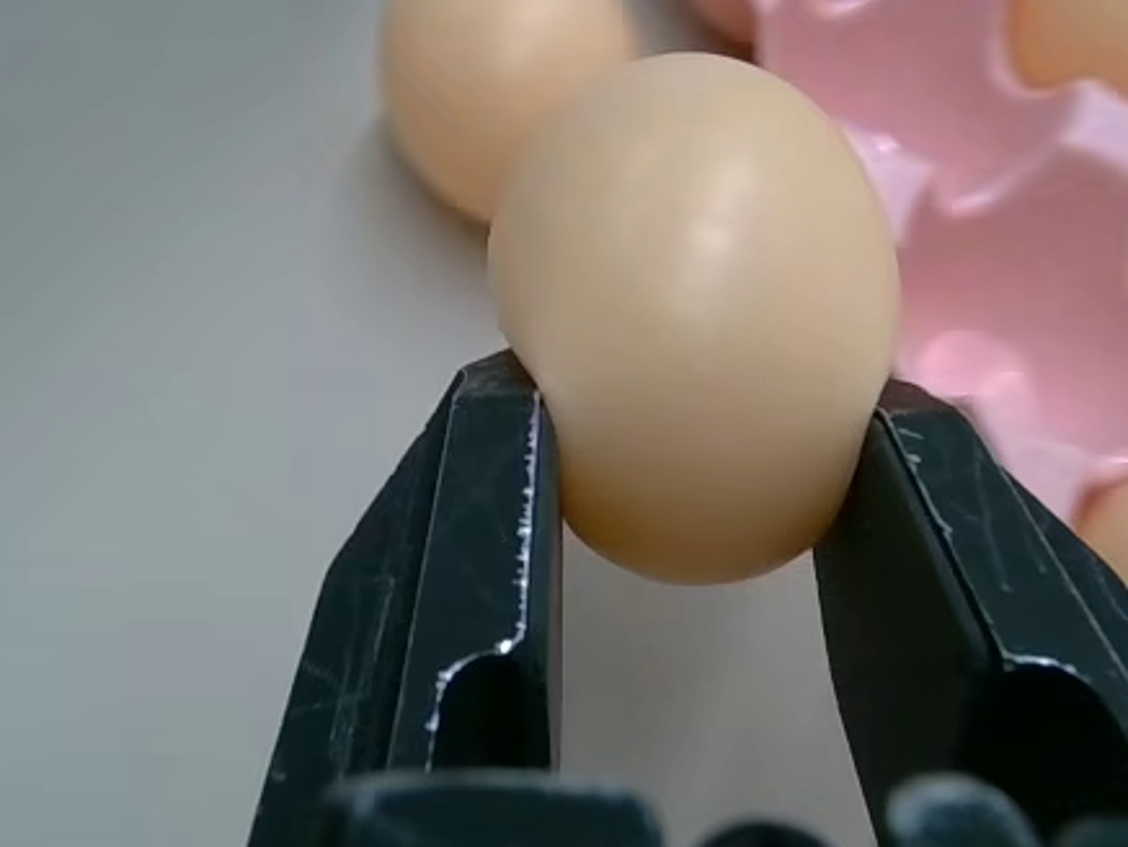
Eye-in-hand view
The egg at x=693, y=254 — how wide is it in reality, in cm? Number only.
3.2

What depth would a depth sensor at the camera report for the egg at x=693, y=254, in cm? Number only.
7.8

